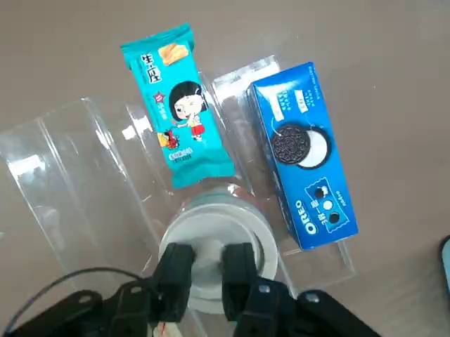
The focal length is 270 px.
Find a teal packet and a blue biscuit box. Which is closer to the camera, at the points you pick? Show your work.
Teal packet: pixel (159, 60), depth ≈ 20.8 cm
Blue biscuit box: pixel (300, 149), depth ≈ 26.0 cm
Comparison: 20.8 < 26.0
Answer: teal packet
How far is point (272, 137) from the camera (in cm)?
25.8
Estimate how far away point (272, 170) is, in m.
0.294
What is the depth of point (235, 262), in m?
0.132
